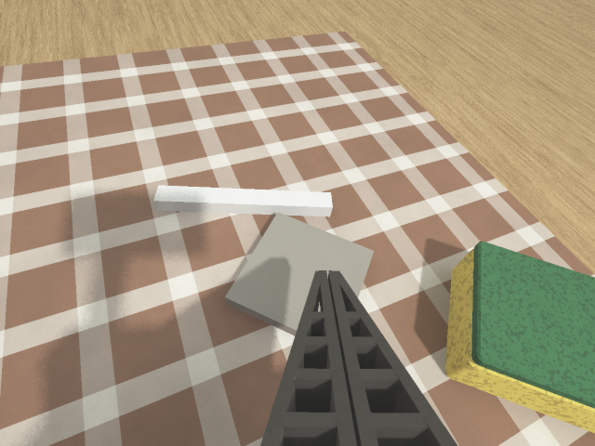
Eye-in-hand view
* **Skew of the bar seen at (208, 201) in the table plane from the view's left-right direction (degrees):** 2
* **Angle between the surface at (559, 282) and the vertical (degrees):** 90
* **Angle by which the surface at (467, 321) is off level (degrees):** 87
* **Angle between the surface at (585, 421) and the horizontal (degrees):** 90
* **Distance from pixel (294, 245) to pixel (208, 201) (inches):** 2.2
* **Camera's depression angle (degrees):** 53
